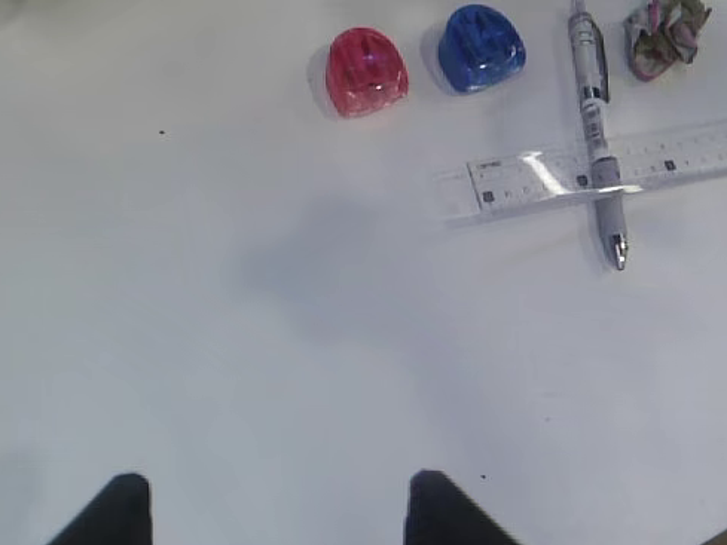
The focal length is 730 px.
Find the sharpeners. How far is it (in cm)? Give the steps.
Location: (366, 72)
Edges: (347, 29), (378, 110)
Span in pixels = √((378 − 347)² + (110 − 29)²) = 87 px
Real span ≈ 4.2 cm
Distance from the camera = focal length × real span ÷ span in pixels = 730 × 4.2 ÷ 87 = 35.2 cm
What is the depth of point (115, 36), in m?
0.380
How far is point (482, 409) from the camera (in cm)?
33.6
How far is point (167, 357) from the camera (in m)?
0.338
